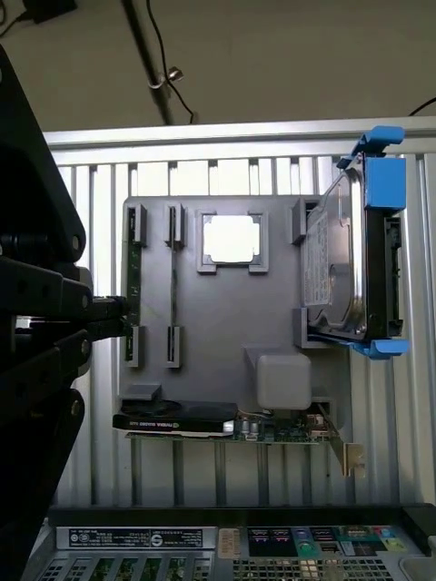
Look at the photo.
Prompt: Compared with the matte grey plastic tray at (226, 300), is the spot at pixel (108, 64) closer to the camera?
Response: Nope

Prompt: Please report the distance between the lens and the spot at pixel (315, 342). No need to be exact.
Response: About 29 cm

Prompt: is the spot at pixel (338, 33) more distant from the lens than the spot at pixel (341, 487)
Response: Yep

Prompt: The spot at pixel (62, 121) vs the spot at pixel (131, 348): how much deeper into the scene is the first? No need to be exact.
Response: About 99 cm

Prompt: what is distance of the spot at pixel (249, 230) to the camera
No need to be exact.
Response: About 32 cm

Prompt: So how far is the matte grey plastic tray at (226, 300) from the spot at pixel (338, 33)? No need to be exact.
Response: About 146 cm

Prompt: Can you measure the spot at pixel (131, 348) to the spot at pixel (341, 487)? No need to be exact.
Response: About 23 cm

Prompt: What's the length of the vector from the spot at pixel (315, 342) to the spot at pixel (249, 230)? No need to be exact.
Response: About 11 cm

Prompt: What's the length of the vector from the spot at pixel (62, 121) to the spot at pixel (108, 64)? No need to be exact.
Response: About 28 cm

